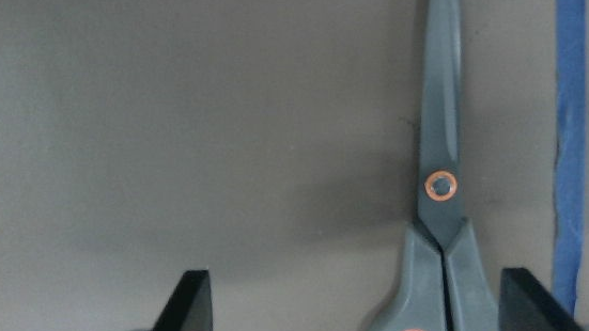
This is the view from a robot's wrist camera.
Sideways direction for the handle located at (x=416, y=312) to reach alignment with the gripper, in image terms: left.
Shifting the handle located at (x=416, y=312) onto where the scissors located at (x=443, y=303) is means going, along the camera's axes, 10 millimeters to the right, 3 millimeters up and 1 millimeter forward.
